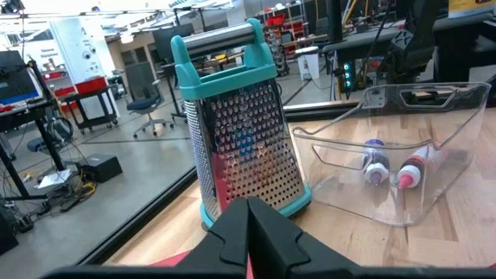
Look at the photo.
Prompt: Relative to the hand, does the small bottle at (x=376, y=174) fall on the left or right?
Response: Aligning the TCP with the small bottle at (x=376, y=174) requires a shift to the right.

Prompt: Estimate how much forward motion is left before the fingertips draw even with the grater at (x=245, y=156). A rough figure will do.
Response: Along where the gripper points, the separation between its tips and the grater is 9in.

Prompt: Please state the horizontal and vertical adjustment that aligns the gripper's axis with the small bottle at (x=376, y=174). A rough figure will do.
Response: In the gripper's own frame, pointing the fingers straight at the small bottle at (x=376, y=174) calls for a shift of 8in to the right and 4in down.

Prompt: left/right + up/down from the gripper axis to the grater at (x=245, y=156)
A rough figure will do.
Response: The alignment correction needed for the grater at (x=245, y=156) in the tool frame is 1in to the right and 2in down.

